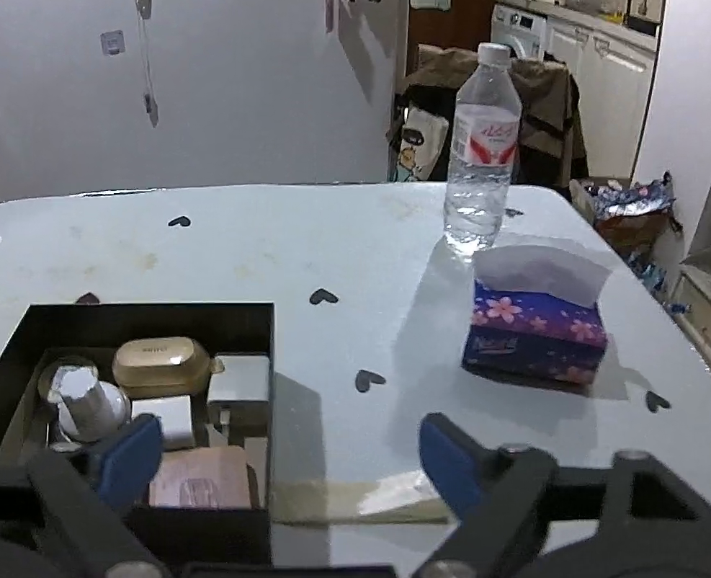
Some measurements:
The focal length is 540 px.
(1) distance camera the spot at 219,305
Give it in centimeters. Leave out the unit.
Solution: 37.6
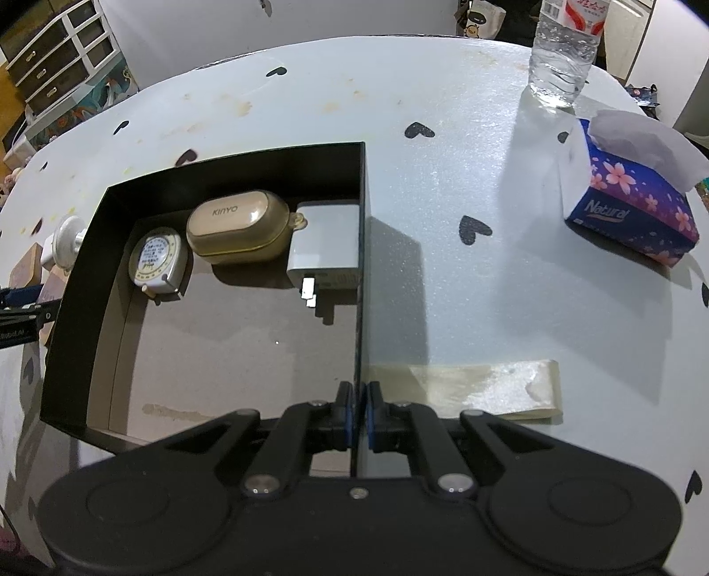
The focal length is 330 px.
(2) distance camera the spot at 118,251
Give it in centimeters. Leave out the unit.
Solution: 19.9
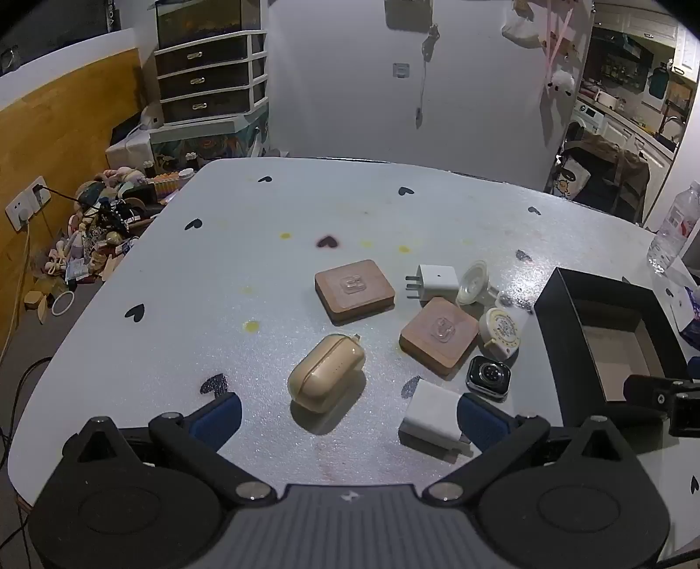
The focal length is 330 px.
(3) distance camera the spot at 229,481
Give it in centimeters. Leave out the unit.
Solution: 6.2
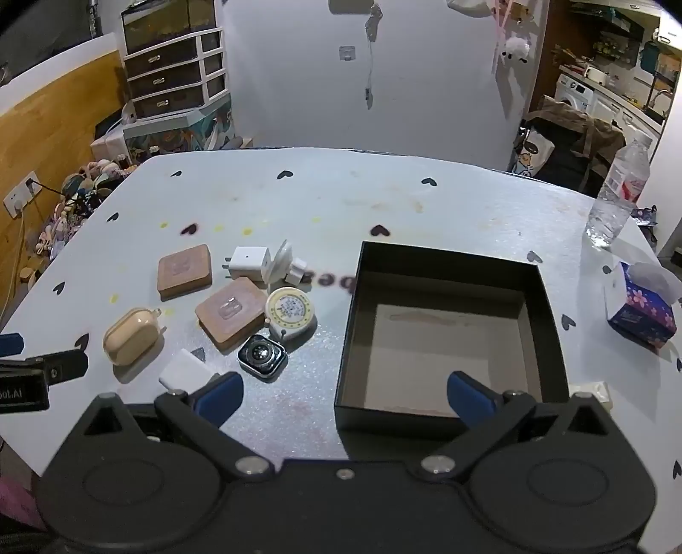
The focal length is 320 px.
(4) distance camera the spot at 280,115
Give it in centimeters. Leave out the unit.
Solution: 106.9
